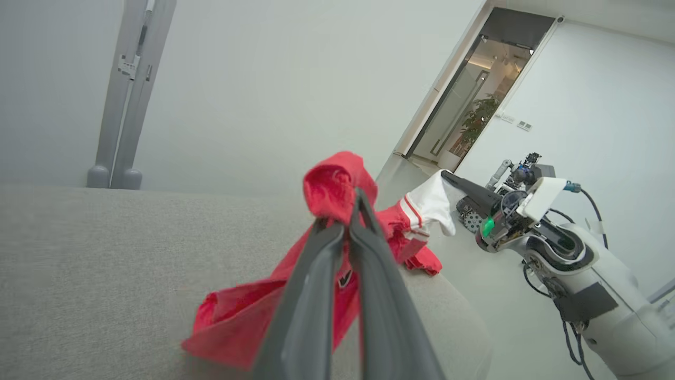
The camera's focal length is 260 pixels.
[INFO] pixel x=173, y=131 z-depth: 646 millimeters
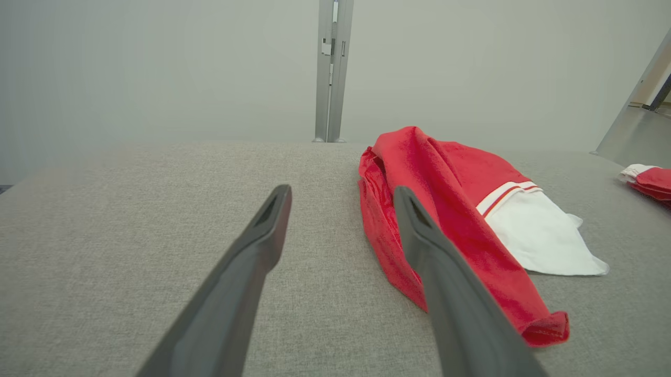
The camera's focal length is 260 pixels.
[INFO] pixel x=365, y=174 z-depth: 281 millimeters
